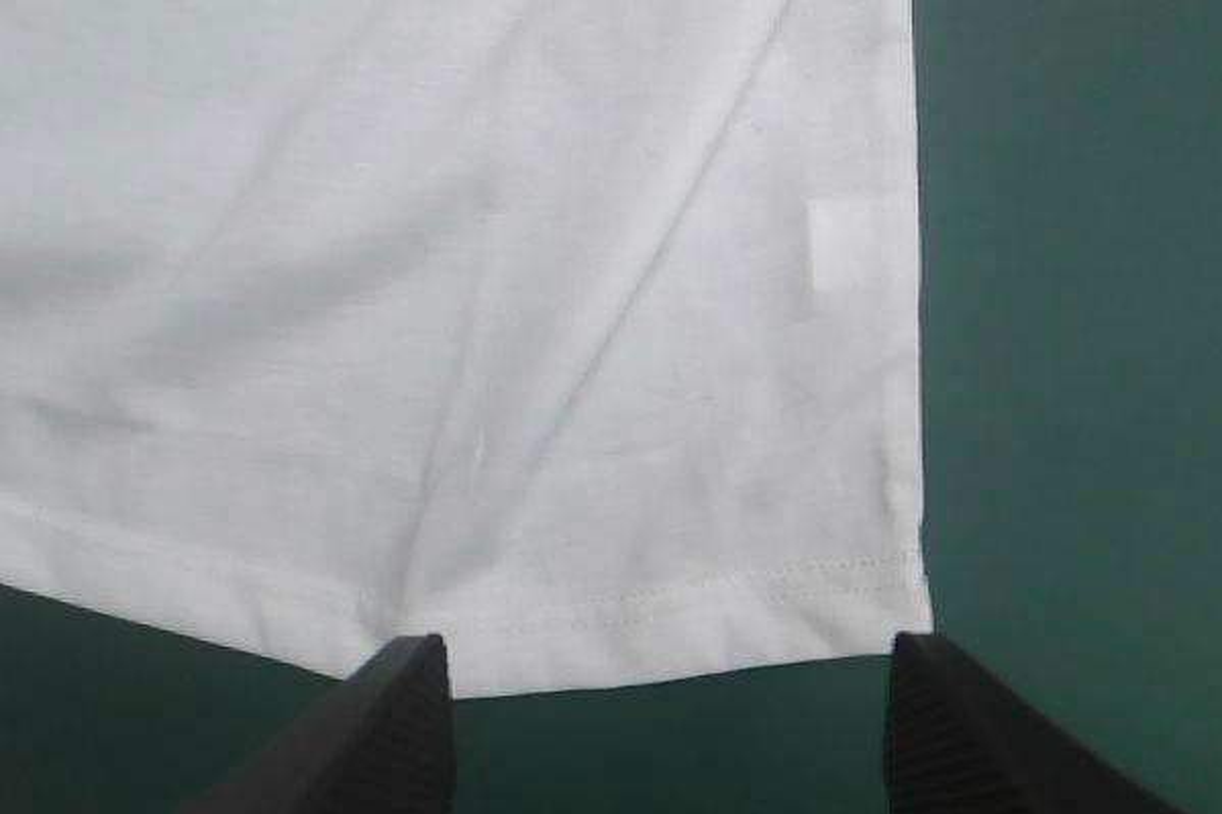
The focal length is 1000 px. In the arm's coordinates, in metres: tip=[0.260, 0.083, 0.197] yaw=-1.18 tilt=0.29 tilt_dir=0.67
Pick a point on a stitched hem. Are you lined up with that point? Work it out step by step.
Stitched hem: pixel (674, 592)
Going straight down, the gripper lands at: (694, 541)
Gap right in the picture ≈ -0.005 m
Gap up in the picture ≈ -0.013 m
Picture right, in the arm's axes = (cos(yaw), sin(yaw)) = (cos(-1.18), sin(-1.18)) = (0.381, -0.925)
Picture up, in the arm's axes = (-sin(yaw), cos(yaw)) = (0.925, 0.381)
Move = gap right × picture right + gap up × picture up = -0.005 × (0.381, -0.925) + (-0.013) × (0.925, 0.381) = (-0.014, 0.000) m
Target = tip + move = (0.260, 0.083) + (-0.014, 0.000) = (0.246, 0.083) m
Distance to move = √((-0.014)² + 0.000²) = 0.014 m
Lined up (within 0.02 m)? 0.014 < 0.02, so yes
